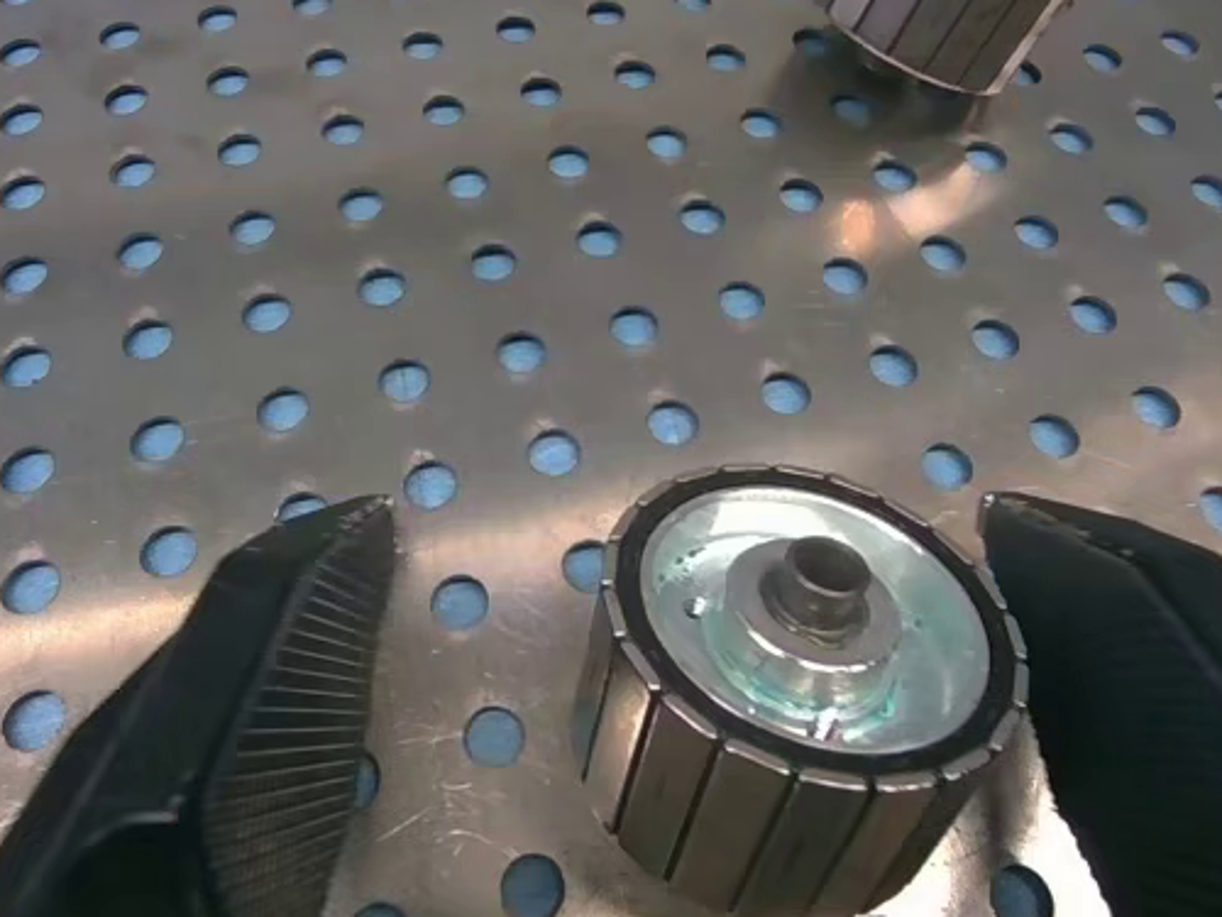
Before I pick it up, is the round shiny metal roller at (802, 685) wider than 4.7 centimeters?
No

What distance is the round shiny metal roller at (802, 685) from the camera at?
8.5 centimeters

